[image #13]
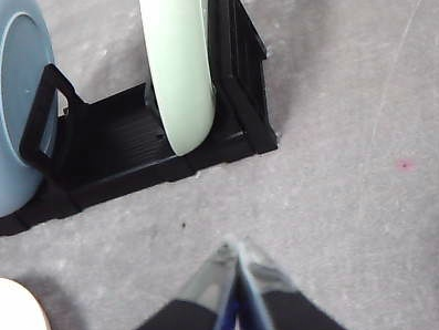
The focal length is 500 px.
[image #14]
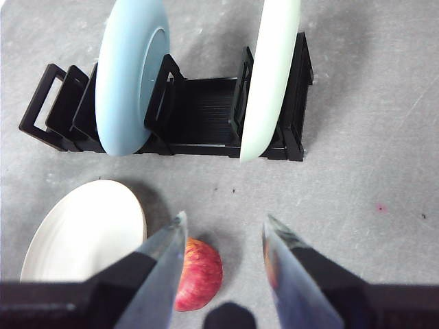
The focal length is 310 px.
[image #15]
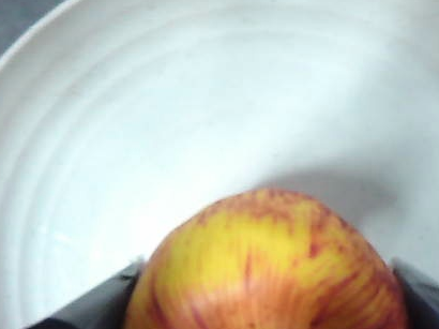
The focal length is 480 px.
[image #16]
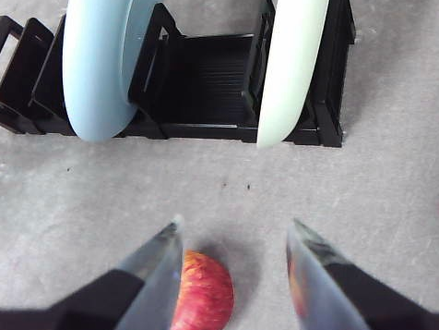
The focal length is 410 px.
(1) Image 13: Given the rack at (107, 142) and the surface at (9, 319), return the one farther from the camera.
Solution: rack at (107, 142)
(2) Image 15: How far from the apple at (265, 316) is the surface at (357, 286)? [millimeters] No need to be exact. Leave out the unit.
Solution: 19
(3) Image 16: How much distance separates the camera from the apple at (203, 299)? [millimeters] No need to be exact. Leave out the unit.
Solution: 296
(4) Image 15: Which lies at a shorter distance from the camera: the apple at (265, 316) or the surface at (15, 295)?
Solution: apple at (265, 316)
